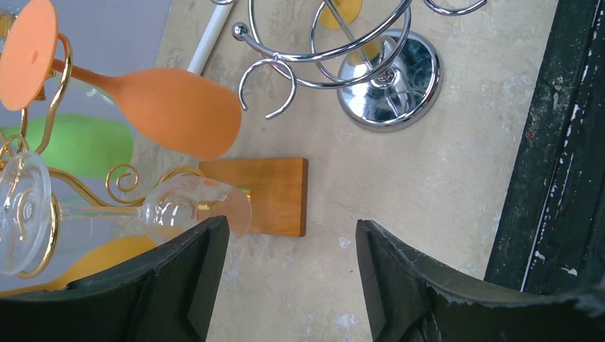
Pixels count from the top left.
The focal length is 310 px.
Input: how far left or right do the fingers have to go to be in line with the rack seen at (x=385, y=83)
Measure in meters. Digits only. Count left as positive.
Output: -0.117
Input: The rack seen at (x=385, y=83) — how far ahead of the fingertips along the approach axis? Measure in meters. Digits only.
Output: 0.294
